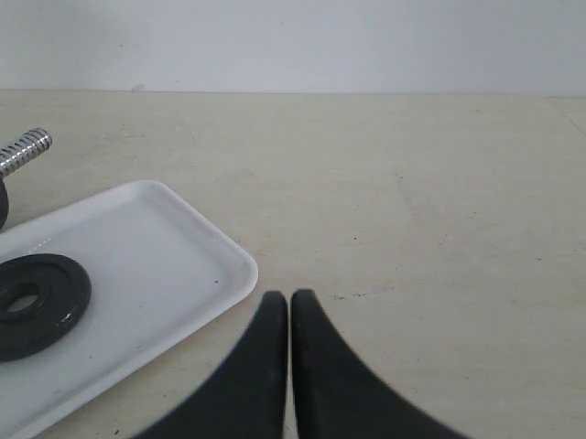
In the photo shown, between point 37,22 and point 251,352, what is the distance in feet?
2.288

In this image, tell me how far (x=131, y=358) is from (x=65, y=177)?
25.5 cm

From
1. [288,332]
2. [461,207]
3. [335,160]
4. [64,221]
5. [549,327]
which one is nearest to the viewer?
[288,332]

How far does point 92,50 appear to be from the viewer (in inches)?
25.76

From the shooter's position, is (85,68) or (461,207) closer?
(461,207)

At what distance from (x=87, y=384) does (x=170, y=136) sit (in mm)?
343

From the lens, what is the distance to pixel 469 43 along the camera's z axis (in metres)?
0.650

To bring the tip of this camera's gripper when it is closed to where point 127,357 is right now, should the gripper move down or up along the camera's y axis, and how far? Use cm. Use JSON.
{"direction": "down", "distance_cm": 7.1}

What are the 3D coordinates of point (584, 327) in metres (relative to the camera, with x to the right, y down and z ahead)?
(0.215, 0.094, 0.334)

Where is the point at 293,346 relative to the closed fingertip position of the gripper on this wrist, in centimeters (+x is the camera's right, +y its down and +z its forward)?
(-0.1, -0.3, -2.5)

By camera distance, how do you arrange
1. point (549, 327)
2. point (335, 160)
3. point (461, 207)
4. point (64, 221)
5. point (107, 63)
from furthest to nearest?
point (107, 63) → point (335, 160) → point (461, 207) → point (64, 221) → point (549, 327)

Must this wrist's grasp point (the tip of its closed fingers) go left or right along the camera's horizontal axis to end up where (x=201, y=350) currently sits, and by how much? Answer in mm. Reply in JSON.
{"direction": "left", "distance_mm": 63}

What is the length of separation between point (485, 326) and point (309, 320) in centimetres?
28.2

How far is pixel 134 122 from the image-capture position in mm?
598

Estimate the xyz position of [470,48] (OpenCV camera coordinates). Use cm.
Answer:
(25.7, -21.8, 65.5)

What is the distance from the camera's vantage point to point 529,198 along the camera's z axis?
47.3 cm

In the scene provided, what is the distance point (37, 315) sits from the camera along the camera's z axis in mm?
302

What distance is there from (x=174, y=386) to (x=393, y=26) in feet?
1.790

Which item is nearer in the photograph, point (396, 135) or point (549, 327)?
point (549, 327)

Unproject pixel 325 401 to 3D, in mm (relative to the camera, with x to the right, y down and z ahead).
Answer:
(5, 30, 68)

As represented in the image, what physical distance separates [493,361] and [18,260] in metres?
0.346

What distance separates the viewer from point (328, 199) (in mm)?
463

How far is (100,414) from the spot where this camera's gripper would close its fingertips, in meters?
0.212

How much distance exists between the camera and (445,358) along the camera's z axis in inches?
12.17

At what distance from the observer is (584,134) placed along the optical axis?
1.970 ft

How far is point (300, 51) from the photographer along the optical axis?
2.160 ft

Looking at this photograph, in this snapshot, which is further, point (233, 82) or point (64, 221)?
point (233, 82)
